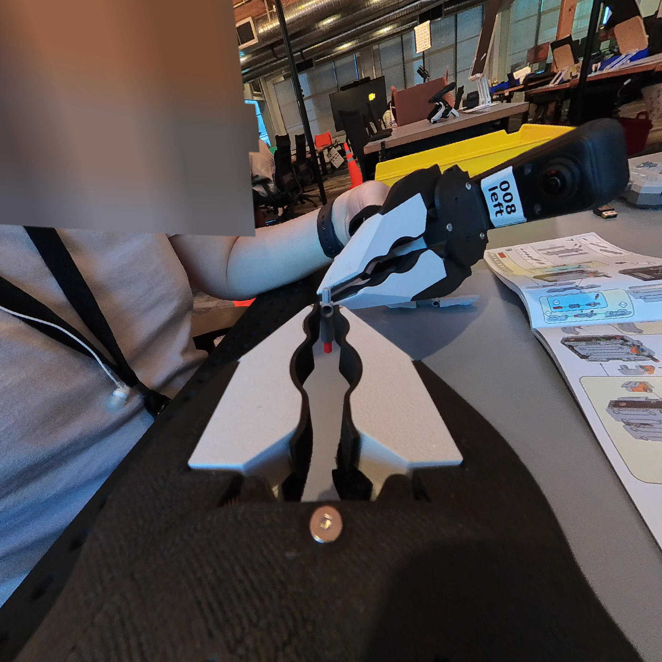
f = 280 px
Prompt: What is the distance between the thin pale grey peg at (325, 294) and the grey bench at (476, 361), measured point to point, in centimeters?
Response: 14.7 centimeters.

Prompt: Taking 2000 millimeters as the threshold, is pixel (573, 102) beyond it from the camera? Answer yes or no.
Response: Yes.

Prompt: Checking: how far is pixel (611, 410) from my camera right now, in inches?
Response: 6.5 inches.

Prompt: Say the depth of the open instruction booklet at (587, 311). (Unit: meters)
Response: 0.225 meters.

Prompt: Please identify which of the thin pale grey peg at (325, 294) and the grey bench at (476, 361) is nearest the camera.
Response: The thin pale grey peg.

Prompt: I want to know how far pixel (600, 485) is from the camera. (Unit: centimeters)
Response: 14.1 centimeters.

